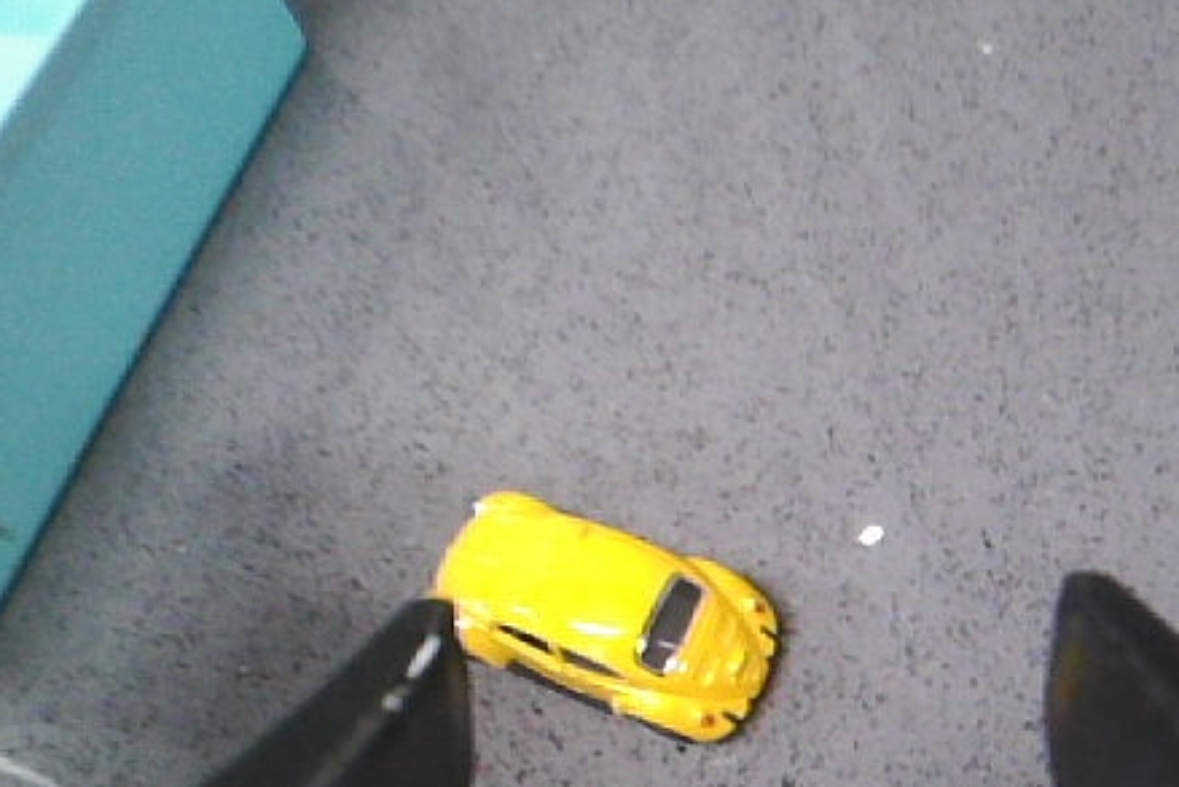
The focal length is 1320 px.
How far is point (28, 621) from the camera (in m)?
0.441
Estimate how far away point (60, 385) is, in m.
0.458
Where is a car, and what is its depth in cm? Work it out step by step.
Pixel: (643, 629)
Edges: (446, 550), (765, 677)
Size in pixels = sqrt((765 - 446)**2 + (677 - 550)**2) = 343 px
True size ~ 9.8 cm
Distance = focal length * true size / size in pixels = 1320 * 9.8 / 343 = 37.7 cm
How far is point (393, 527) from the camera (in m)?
0.426
